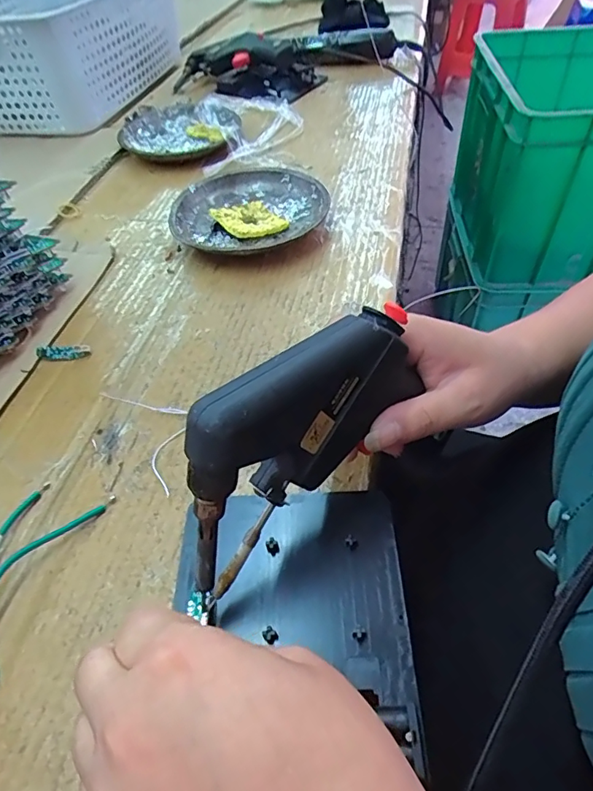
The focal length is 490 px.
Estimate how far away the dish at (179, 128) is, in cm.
64.0
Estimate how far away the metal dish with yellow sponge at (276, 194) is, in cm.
48.1
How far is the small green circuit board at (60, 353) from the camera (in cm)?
37.5
